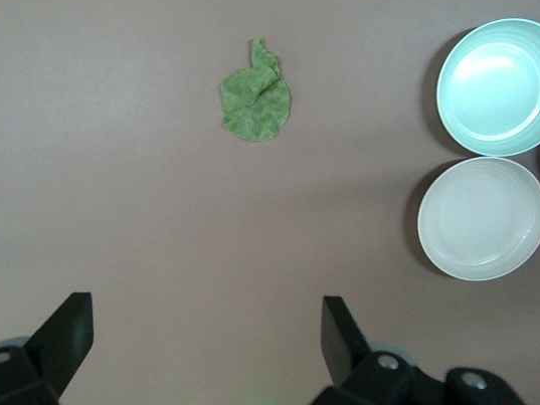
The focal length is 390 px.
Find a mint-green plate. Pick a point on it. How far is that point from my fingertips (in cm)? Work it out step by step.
Where the fingertips would meet: pixel (207, 315), depth ≈ 16.4 cm
Mint-green plate: pixel (494, 85), depth ≈ 57.9 cm
Forward = object depth − fingertip depth = 57.9 − 16.4 = 41.5 cm
Right of the fingertips ≈ 40.3 cm
Down from the fingertips ≈ -18.6 cm
Total distance = √(forward² + right² + down²) = √(41.5² + 40.3² + (-18.6)²) = 60.8 cm
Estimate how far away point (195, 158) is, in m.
0.609
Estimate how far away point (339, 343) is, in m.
0.124
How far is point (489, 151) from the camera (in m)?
0.580
